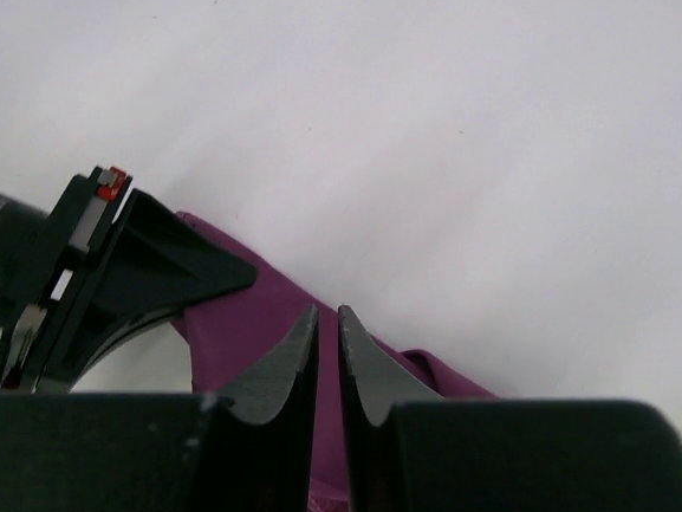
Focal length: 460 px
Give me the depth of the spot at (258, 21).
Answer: 35.8 centimeters
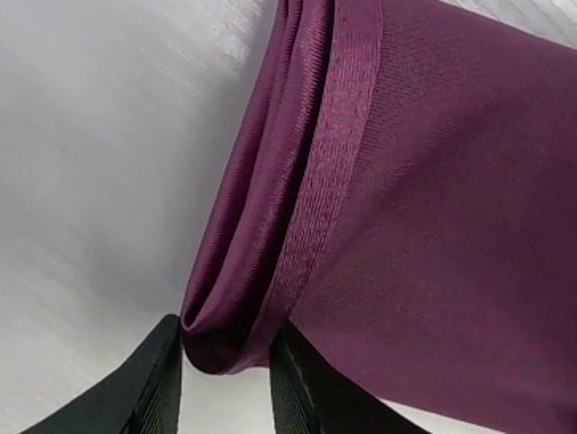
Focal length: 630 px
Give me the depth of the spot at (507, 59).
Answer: 13.6 centimeters
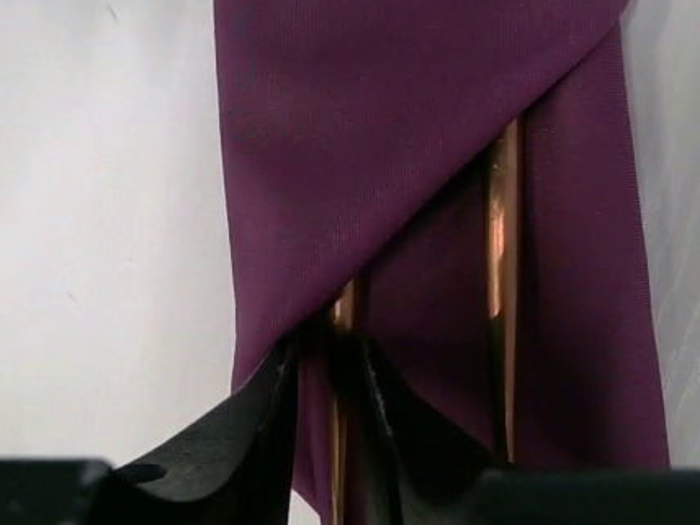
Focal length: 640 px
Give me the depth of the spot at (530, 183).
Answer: 12.9 centimeters
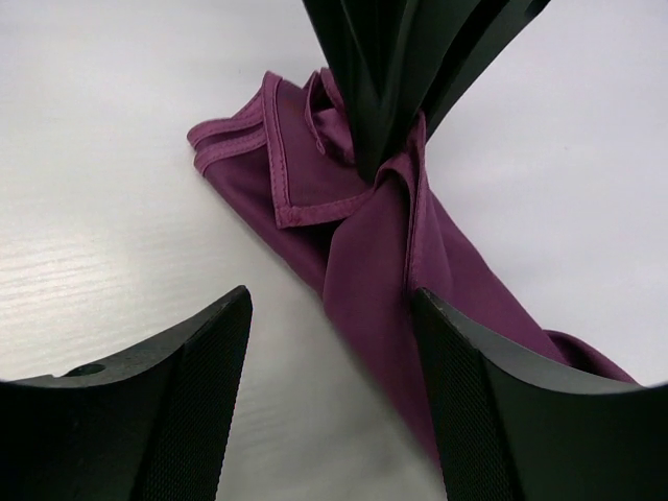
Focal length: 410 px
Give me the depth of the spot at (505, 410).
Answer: 6.8 centimeters
